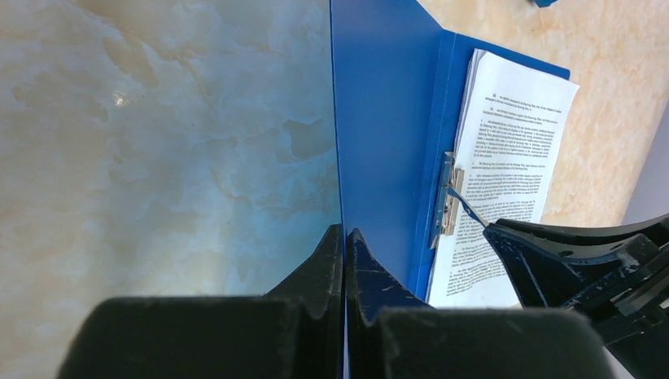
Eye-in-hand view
**Question:** Of the spot at 461,69 and the spot at 571,239, which is a longer way from the camera? Use a full sentence.
**Answer:** Ranking the spot at 461,69 and the spot at 571,239 by depth, the farther comes out as the spot at 461,69.

**Question:** how far away is the spot at 461,69 from the spot at 531,95
In meters, please. Use a full sentence.
**Answer:** The direct distance between the spot at 531,95 and the spot at 461,69 works out to 0.13 m.

**Question:** From where the camera is, is the spot at 652,330 the more distant one compared to the spot at 626,186? Yes or no?
**Answer:** no

**Question:** is the spot at 531,95 behind the spot at 151,254 depth-wise
Yes or no?
**Answer:** yes

